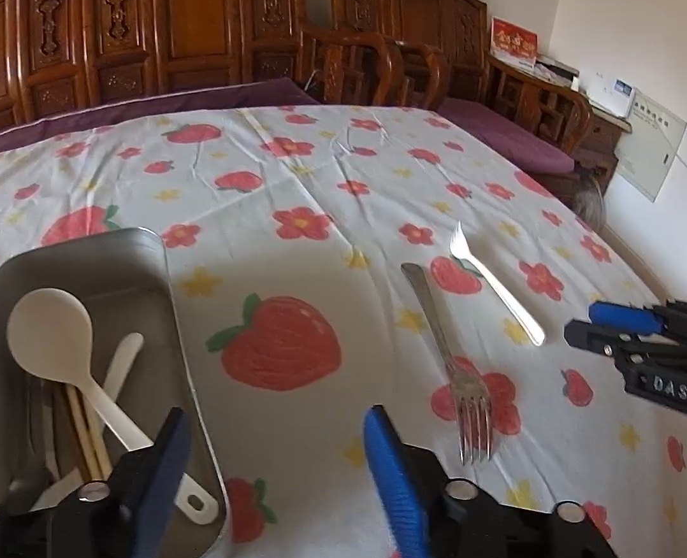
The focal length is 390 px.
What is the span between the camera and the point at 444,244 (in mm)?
371

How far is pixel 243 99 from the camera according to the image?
3.167ft

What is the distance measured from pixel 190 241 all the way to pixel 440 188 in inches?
11.87

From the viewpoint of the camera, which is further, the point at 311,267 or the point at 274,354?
the point at 311,267

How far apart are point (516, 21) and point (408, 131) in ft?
4.718

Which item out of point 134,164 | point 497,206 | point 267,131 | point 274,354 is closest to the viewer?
point 274,354

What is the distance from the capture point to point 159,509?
6.9 cm

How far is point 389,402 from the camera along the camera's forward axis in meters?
0.228

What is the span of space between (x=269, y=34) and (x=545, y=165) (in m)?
0.934

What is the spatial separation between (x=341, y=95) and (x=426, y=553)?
3.435 ft

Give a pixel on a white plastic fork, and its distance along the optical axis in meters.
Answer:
(496, 292), 0.330 meters

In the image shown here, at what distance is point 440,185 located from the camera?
0.471 metres

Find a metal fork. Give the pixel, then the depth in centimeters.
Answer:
[448, 352], 26.7 centimeters

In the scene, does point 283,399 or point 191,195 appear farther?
point 191,195

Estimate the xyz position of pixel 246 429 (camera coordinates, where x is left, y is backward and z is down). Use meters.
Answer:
(0.051, -0.198, 0.082)

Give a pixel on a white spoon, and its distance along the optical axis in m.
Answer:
(53,339), 0.180 m

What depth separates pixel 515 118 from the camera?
4.388ft

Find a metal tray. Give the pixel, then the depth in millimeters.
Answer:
[143,292], 255 millimeters

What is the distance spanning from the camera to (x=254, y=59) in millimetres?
1094

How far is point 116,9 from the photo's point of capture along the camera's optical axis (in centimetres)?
82.5

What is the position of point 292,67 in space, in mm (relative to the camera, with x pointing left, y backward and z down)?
(140, -1160, -704)
